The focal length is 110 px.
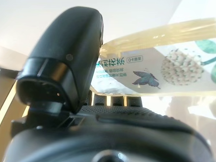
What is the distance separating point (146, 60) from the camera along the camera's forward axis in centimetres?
8.6

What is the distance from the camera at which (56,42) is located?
0.167 feet

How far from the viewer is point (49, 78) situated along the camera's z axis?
4.4 cm

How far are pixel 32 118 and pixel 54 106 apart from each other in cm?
1.2

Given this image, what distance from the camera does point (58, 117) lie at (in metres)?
0.051

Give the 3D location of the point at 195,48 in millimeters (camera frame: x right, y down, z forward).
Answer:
(59, -22, 78)

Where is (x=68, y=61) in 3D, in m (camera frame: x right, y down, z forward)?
(-0.018, -0.009, 0.049)

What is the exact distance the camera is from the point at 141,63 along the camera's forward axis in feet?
0.284

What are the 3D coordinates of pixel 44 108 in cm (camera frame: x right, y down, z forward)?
(-3.1, 1.4, 5.2)

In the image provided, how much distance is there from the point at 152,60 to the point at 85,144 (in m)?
0.072

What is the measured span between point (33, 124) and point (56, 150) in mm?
19

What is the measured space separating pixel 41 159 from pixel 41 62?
0.128ft

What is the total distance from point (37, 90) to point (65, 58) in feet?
0.065

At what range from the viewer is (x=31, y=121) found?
0.051m

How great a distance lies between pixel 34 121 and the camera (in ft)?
0.166

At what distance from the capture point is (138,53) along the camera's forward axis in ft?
0.282

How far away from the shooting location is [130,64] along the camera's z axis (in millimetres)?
88
